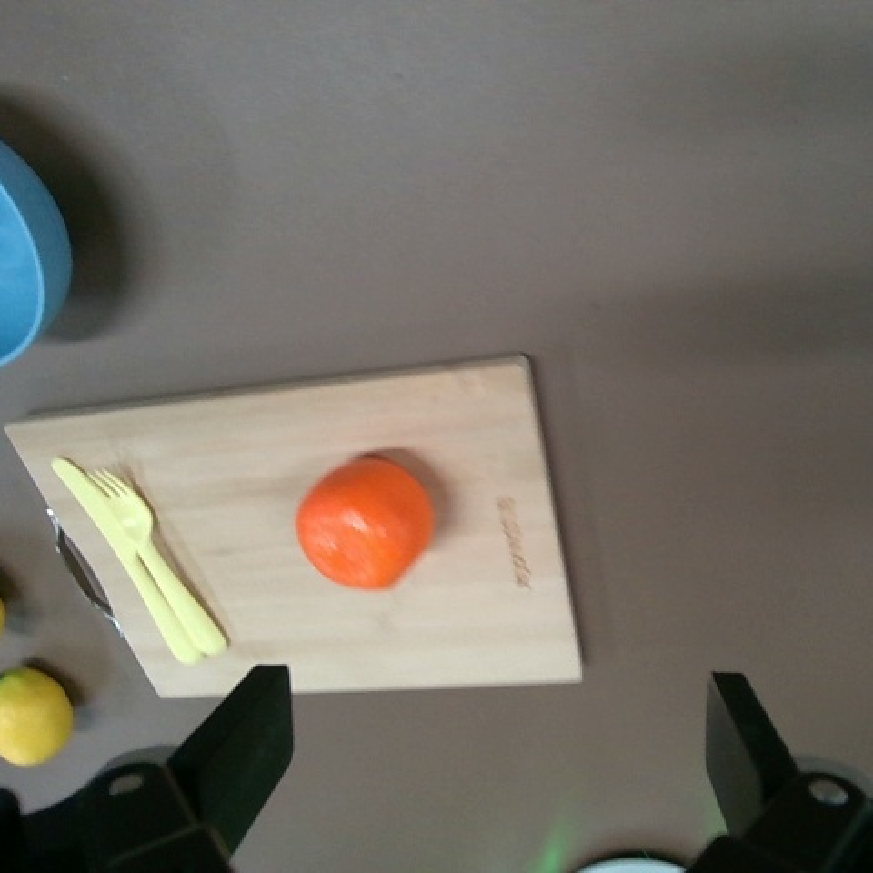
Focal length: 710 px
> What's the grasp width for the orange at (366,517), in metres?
Approx. 0.072 m.
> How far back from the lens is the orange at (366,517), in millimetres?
Approx. 372 mm.
